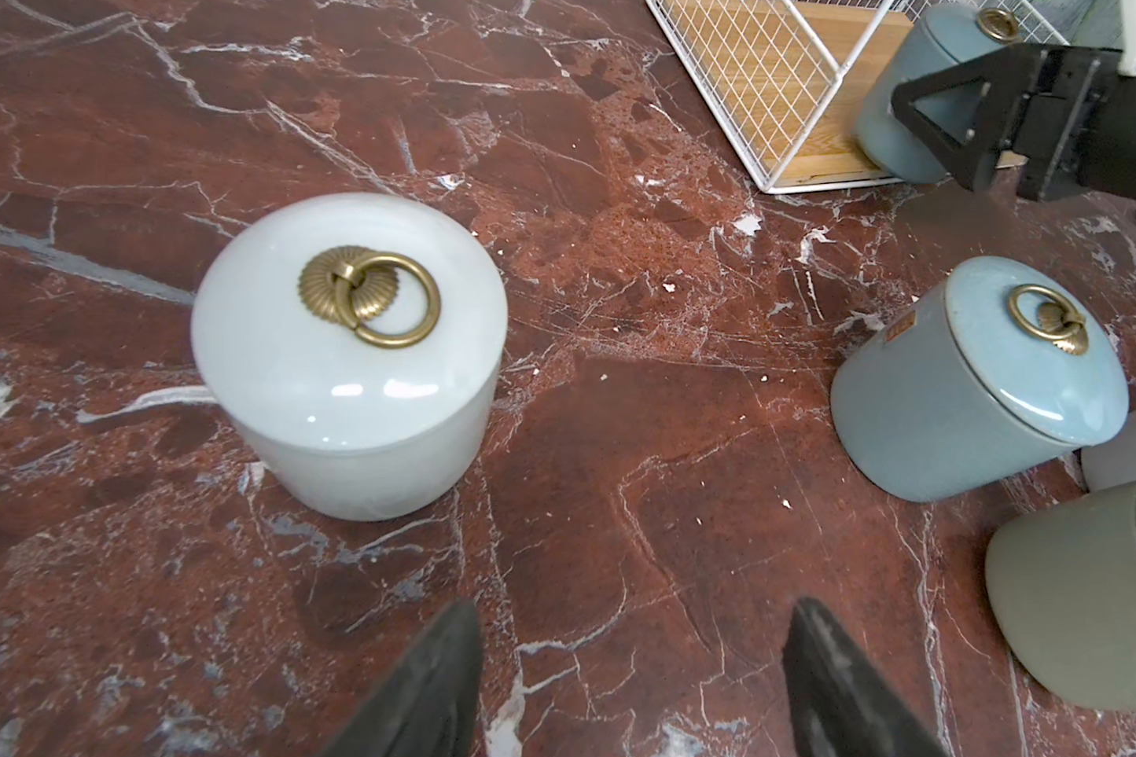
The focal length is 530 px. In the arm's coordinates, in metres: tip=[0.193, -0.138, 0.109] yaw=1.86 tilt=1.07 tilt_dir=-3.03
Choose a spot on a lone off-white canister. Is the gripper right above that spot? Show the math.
Lone off-white canister: at (349, 356)
Going straight down, the gripper lands at: (534, 657)
Offset right in the image ≈ -0.063 m
Offset up in the image ≈ 0.052 m
Image right, in the arm's axes = (cos(yaw), sin(yaw)) = (cos(1.86), sin(1.86)) = (-0.285, 0.958)
Image up, in the arm's axes = (-sin(yaw), cos(yaw)) = (-0.958, -0.285)
Move = offset right · image right + offset up · image up = -0.063 · (-0.285, 0.958) + 0.052 · (-0.958, -0.285) = (-0.032, -0.075) m
Goal = tip + move = (0.193, -0.138) + (-0.032, -0.075) = (0.161, -0.213) m
Distance to move = √((-0.032)² + (-0.075)²) = 0.082 m
Lined up (within 0.02 m)? 0.082 ≥ 0.02, so no
